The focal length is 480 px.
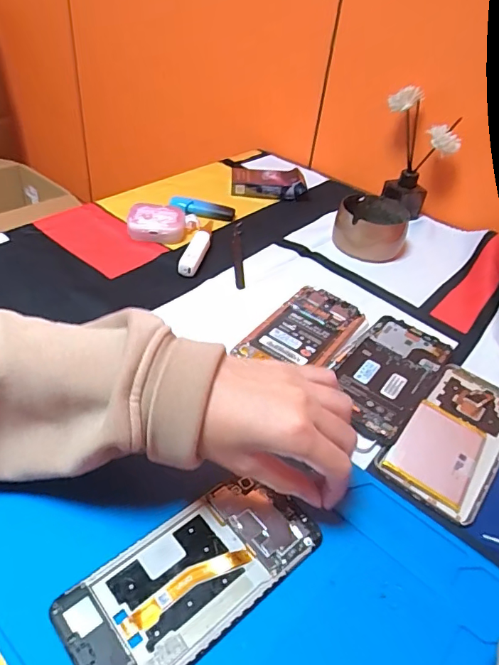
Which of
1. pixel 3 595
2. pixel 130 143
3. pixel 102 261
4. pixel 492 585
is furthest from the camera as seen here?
pixel 130 143

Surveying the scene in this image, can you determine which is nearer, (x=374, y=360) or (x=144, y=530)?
(x=144, y=530)

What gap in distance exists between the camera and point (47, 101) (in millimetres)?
1606

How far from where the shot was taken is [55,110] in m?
1.623

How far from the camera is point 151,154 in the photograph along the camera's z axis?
174.4cm

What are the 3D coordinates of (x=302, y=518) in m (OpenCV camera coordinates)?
(0.034, 0.120, 0.308)

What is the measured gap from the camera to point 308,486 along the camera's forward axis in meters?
0.290

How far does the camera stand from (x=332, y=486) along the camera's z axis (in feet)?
0.912

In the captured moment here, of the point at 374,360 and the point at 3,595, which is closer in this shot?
the point at 3,595

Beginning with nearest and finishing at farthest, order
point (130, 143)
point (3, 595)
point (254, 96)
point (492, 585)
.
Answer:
point (3, 595) < point (492, 585) < point (254, 96) < point (130, 143)

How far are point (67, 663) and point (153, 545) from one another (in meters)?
0.070

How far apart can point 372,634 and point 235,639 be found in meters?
0.077

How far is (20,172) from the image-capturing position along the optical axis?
108.9 centimetres

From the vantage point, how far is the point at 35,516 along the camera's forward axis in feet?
0.969

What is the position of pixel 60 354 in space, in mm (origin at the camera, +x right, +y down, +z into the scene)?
(-102, 12, 258)

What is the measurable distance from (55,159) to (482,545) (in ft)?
6.135

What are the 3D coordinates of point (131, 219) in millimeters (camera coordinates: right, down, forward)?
(-136, -130, 552)

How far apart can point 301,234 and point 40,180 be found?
0.755 m

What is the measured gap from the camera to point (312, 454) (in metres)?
0.256

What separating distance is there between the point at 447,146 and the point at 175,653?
605 millimetres

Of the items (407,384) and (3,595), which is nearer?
(3,595)

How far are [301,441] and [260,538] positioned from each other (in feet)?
0.277

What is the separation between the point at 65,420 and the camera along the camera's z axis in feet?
0.886
